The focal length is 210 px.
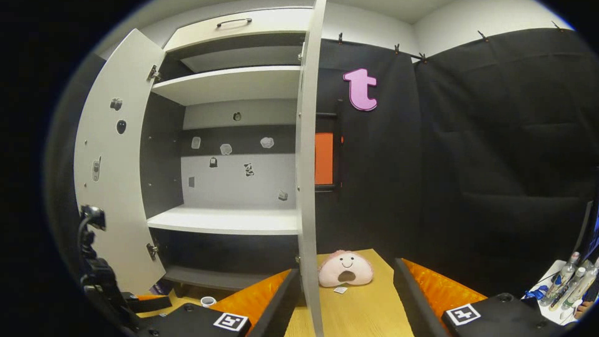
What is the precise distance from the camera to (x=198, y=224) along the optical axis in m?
0.487

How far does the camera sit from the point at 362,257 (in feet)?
2.269

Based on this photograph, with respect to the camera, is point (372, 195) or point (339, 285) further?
point (372, 195)

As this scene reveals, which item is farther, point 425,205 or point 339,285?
point 425,205

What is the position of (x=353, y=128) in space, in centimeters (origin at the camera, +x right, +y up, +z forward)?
(28.2, 24.8, 101.6)

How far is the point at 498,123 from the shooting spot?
21.35 inches

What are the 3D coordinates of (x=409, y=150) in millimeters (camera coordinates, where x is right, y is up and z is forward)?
(618, 130, 1015)

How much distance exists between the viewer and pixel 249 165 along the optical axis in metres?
0.770

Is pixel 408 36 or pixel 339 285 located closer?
pixel 339 285

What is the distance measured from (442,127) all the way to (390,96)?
1.205 feet

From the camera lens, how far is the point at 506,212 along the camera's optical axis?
1.619 ft

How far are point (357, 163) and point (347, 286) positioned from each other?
686mm

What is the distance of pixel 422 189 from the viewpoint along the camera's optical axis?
40.23 inches

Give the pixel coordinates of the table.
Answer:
(358,334)

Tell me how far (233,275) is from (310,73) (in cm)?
68.7

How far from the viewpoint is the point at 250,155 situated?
77.0cm

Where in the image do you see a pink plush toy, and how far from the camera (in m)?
(345, 268), 0.660 m

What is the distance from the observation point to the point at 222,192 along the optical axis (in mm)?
762

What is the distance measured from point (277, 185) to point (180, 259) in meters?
0.547
